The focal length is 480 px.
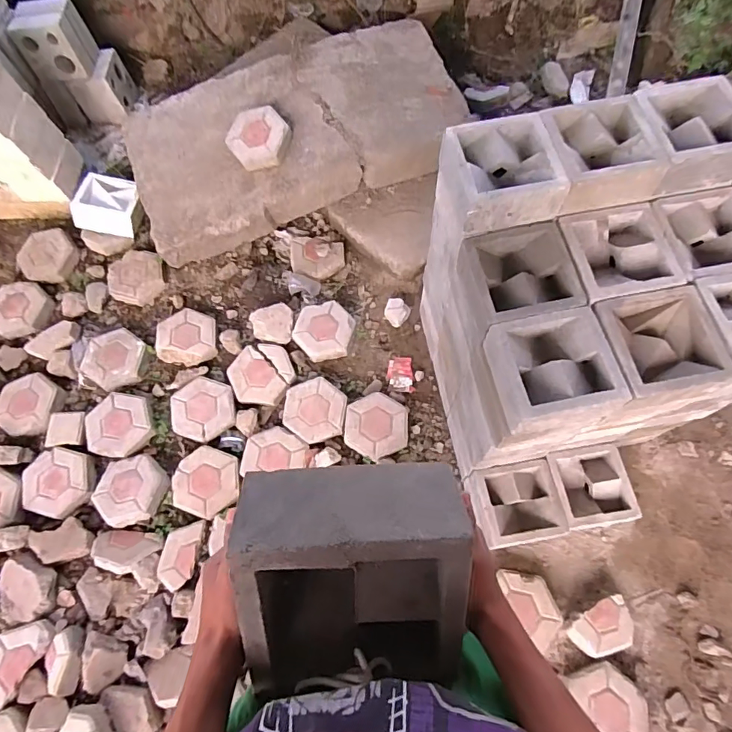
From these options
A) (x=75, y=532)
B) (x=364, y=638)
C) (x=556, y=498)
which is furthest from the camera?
(x=75, y=532)

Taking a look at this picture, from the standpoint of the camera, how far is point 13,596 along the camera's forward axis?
51.37 inches

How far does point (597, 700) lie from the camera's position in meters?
1.198

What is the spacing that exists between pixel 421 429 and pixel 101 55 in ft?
6.259

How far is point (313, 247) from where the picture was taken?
1741 millimetres

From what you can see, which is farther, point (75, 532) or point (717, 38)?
point (717, 38)

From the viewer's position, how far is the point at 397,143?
166.4cm

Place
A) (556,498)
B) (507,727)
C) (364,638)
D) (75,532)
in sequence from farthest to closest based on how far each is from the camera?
(75,532), (556,498), (364,638), (507,727)

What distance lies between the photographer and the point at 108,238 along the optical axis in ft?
5.780

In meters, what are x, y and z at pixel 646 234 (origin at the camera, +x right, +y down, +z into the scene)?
(0.589, -0.276, 1.003)

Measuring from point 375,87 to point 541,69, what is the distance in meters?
0.743

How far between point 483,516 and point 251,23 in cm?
209.0

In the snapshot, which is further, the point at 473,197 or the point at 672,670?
the point at 672,670

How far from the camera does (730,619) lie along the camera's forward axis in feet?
4.341

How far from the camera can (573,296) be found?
940mm

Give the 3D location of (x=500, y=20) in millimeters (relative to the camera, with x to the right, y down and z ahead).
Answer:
(544, -1397, 1931)

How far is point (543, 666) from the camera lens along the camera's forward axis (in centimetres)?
40.5

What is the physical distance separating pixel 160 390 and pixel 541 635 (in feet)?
4.446

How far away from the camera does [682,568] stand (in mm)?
1372

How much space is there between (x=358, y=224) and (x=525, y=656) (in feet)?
4.938

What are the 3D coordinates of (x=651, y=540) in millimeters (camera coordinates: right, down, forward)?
(835, 511, 1396)

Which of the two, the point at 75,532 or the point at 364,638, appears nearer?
the point at 364,638

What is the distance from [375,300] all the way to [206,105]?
914 millimetres
